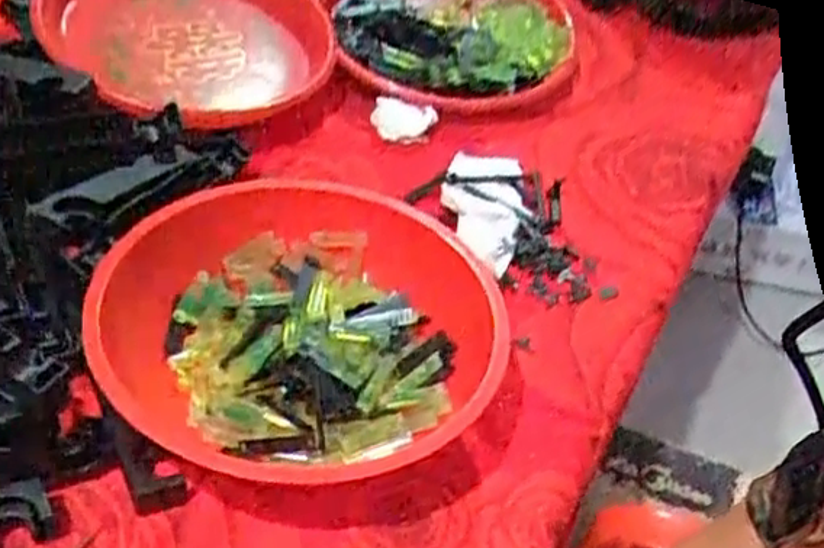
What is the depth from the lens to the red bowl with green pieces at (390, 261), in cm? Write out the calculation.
Opposite edges: (80, 333), (511, 330)
Real size across the line of sight ≈ 27.1 cm
Apparent size = √((511 - 80)² + (333 - 330)²) = 431 px
Focal length ≈ 910 px
Depth = focal length · real size / apparent size = 910 · 27.1 / 431 = 57.2 cm
